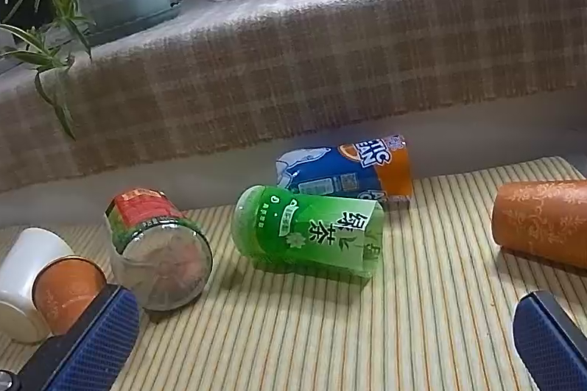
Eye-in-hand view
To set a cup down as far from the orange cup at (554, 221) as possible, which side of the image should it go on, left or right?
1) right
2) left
2

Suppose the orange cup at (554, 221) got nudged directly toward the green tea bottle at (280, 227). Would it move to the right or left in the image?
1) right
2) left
2

